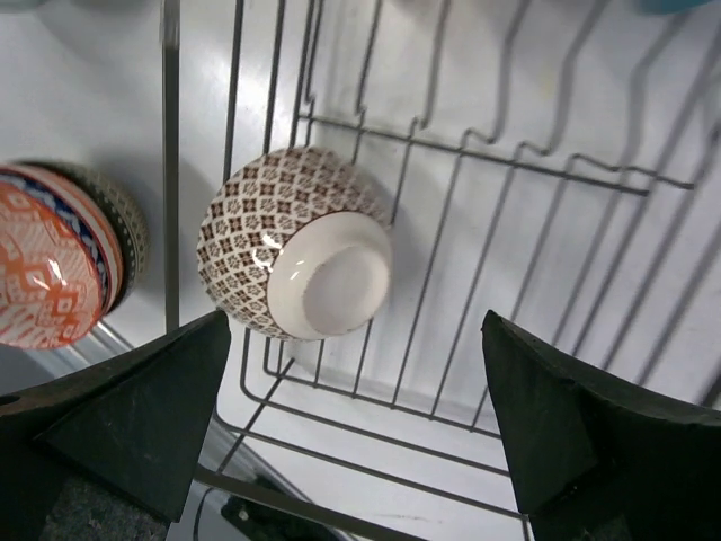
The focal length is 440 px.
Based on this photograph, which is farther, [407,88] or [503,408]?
[407,88]

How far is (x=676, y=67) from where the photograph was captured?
0.765 ft

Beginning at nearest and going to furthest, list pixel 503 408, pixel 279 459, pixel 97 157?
pixel 503 408 → pixel 97 157 → pixel 279 459

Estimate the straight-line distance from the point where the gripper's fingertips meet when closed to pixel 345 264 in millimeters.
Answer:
63

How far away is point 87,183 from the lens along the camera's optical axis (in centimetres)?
26.9

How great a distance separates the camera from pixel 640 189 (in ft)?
0.846

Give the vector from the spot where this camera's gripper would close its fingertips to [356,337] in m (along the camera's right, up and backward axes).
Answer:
(-0.004, -0.033, -0.184)

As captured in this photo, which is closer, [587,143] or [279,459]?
[587,143]

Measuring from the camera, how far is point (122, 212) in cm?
27.9

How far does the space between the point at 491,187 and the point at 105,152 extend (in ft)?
0.893

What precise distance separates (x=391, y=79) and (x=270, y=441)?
0.293 meters

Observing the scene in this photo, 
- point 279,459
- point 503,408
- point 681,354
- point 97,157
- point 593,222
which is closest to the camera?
point 503,408

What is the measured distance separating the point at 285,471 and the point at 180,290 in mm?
194

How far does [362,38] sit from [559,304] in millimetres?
209

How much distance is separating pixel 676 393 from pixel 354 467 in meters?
0.246

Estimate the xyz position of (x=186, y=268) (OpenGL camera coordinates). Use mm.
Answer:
(-141, 0, -341)

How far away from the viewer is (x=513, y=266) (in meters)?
0.290

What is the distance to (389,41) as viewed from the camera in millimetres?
255

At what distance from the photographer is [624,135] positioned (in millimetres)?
250

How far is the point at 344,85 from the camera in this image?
26.9 centimetres

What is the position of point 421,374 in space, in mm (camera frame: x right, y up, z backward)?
(40, -80, -335)

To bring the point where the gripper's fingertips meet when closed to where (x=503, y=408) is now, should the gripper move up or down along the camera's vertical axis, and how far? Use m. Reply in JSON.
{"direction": "down", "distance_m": 0.021}

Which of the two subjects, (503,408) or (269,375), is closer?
(503,408)

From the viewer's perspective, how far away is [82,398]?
7.8 cm

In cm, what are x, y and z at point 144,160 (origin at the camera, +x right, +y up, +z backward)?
(-16.0, 7.7, -31.4)

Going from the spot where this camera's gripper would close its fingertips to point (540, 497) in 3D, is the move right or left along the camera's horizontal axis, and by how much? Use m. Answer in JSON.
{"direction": "right", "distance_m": 0.043}

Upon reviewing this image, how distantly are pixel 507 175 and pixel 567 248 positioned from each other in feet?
0.200
